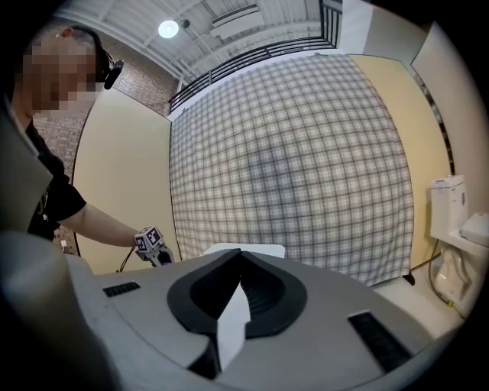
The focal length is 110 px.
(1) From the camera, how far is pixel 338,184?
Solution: 20.2 inches
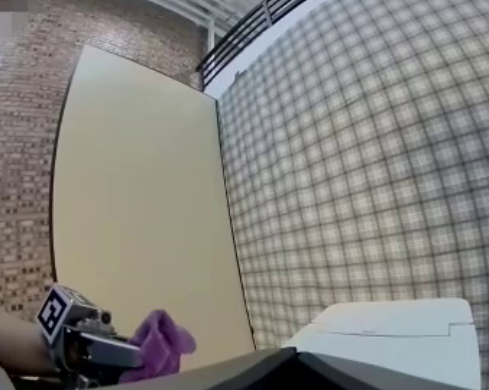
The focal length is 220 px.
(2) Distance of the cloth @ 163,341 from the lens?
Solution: 9.6 inches
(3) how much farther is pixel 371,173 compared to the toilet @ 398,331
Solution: 13.7 inches
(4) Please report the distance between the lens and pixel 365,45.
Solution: 27.7 inches
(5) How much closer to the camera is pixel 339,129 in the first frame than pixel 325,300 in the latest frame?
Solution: 9.3 inches
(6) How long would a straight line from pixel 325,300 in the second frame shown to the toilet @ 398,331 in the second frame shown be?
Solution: 17.8 inches
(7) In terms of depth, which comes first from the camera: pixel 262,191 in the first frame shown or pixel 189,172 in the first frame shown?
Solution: pixel 262,191 in the first frame shown
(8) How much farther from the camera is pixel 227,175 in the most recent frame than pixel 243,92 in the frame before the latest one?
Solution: 24.7 inches
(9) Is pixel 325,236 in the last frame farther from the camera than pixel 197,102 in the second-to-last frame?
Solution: nope
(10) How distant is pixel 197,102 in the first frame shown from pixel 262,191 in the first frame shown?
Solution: 43.3 inches
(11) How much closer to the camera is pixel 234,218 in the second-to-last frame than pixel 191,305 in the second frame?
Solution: 10.0 inches
